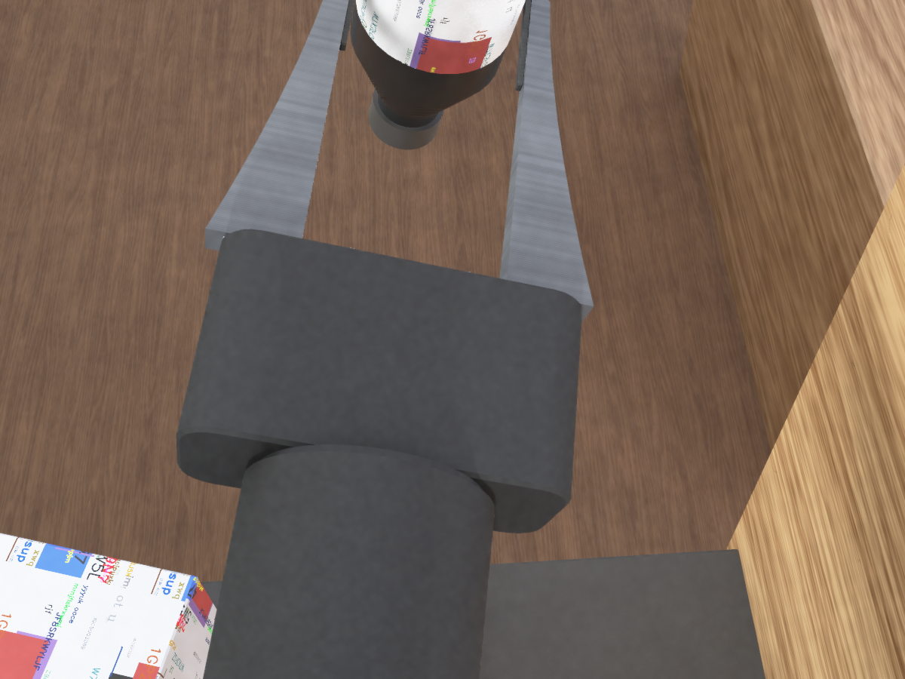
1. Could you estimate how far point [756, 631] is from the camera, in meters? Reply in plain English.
Around 0.607 metres.
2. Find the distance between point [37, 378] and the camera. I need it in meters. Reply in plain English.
Approximately 1.524 metres.
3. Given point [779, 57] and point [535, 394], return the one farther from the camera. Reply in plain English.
point [779, 57]
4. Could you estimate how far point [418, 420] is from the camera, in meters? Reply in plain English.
Roughly 0.290 metres from the viewpoint.
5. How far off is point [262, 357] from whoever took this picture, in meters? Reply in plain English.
I'd say 0.288 metres.
